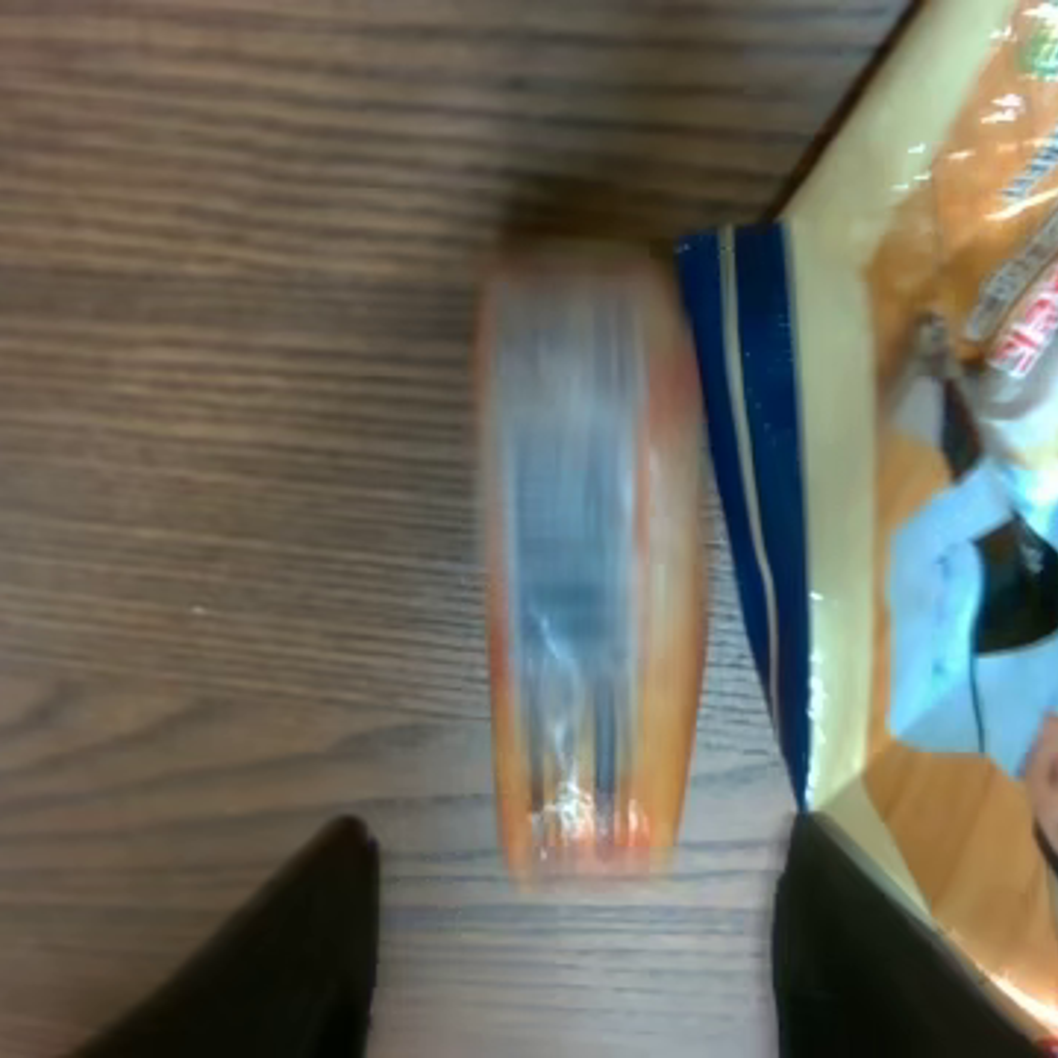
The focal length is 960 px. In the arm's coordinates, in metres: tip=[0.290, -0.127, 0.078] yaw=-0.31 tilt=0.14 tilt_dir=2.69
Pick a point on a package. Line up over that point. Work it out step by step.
Package: at (592, 442)
Spot straight below the gripper: (583, 715)
Error right in the picture ≈ 0.000 m
Error up in the picture ≈ 0.034 m
Picture right, in the arm's axes = (cos(yaw), sin(yaw)) = (cos(-0.31), sin(-0.31)) = (0.952, -0.305)
Picture up, in the arm's axes = (-sin(yaw), cos(yaw)) = (0.305, 0.952)
Move = error right × picture right + error up × picture up = 0.000 × (0.952, -0.305) + 0.034 × (0.305, 0.952) = (0.010, 0.032) m
Goal = tip + move = (0.290, -0.127) + (0.010, 0.032) = (0.300, -0.095) m
Distance to move = √(0.010² + 0.032²) = 0.034 m
Lined up before moving (within 0.02 m)? 0.034 ≥ 0.02, so no
